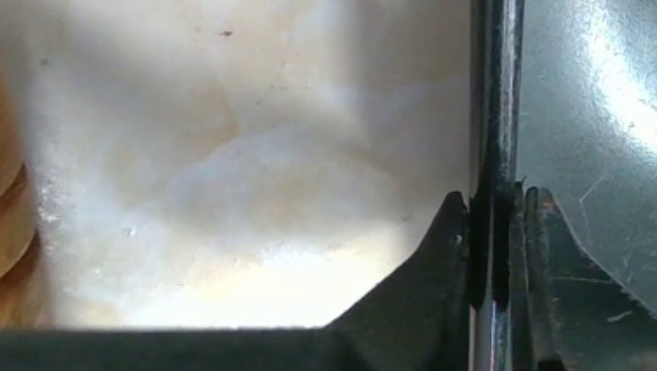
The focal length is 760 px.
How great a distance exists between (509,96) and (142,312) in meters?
0.074

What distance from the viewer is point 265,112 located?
0.129 meters

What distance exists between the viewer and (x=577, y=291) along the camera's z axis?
93 millimetres

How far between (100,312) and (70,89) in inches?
1.68

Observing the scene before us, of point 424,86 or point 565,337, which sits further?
point 424,86

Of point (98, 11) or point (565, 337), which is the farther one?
point (98, 11)

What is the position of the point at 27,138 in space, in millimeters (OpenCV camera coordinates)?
(-42, -7, 118)

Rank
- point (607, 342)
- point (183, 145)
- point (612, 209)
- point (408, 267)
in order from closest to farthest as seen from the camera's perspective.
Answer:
point (607, 342)
point (408, 267)
point (183, 145)
point (612, 209)

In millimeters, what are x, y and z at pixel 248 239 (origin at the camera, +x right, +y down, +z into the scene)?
(-13, 9, 143)

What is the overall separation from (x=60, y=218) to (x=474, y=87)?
7.1 centimetres

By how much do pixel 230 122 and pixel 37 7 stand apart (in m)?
0.033

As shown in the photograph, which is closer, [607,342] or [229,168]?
[607,342]

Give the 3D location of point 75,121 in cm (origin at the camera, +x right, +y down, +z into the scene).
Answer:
(-3.6, -1.0, 11.9)

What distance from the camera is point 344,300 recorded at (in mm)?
162

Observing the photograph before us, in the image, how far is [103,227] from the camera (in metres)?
0.132

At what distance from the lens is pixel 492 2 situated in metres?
0.115

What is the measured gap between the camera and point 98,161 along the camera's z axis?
0.409ft

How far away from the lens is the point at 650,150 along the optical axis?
0.166 m

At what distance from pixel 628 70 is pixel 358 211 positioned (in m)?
0.063

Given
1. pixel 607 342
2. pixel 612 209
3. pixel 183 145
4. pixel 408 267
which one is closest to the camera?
pixel 607 342

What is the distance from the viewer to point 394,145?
0.143 metres

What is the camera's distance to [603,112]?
0.152 m
